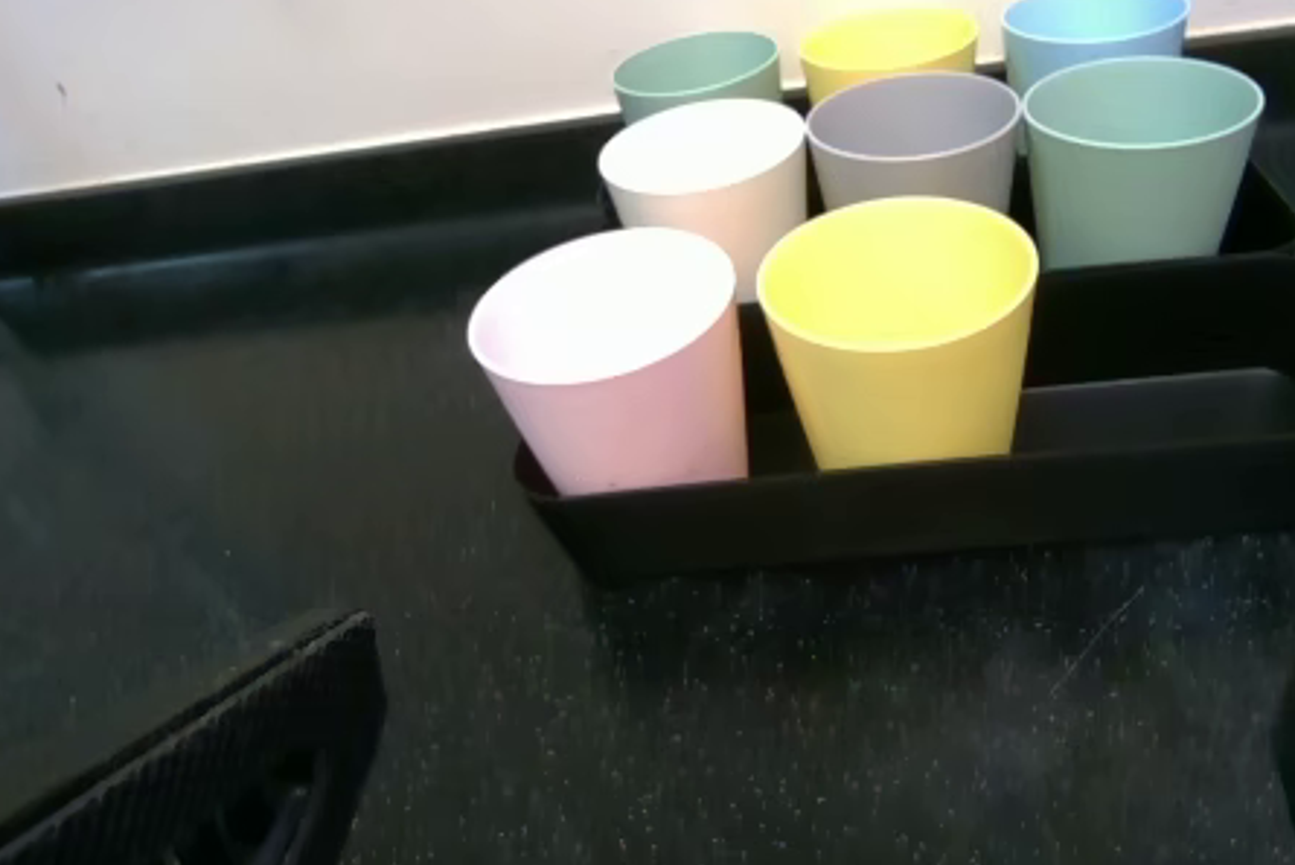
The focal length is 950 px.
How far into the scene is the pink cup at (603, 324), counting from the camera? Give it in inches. About 12.3 inches from the camera.
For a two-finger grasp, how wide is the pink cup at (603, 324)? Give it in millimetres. roughly 71 millimetres
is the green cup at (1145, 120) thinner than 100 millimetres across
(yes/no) yes
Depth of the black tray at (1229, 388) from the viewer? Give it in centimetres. Around 33.0 centimetres.
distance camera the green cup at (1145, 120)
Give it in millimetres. About 371 millimetres.
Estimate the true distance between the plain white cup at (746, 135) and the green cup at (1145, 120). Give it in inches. It comes to 6.2 inches.
